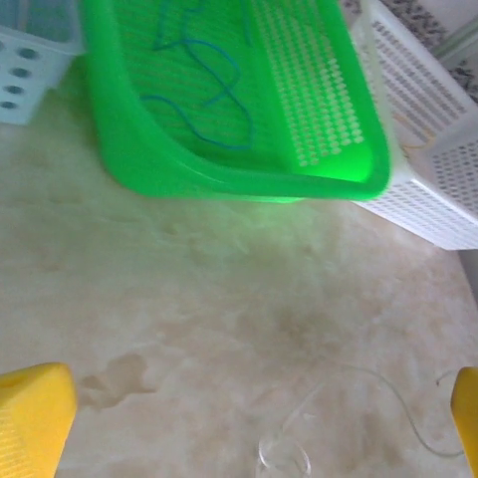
The gripper, to aim squarely at the green plastic basket located at (225, 99), must move in the image up.
The gripper, to aim squarely at the white basket located at (13, 49), must move in the image up.
In the gripper's forward direction, the gap from the tips to the green plastic basket located at (225, 99) measures 32.9 cm.
